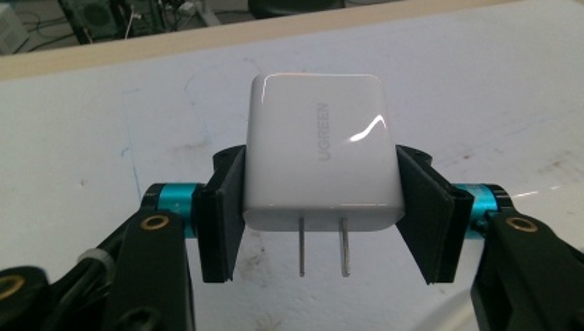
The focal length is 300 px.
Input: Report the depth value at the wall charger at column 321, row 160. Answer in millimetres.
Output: 80 millimetres.
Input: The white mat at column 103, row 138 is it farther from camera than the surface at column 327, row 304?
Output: Yes.
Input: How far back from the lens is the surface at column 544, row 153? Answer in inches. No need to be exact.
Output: 10 inches.
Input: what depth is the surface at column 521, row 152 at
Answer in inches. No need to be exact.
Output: 10 inches.
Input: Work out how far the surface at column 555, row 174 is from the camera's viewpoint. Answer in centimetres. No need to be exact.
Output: 23 centimetres.
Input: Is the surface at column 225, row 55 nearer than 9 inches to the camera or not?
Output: No.
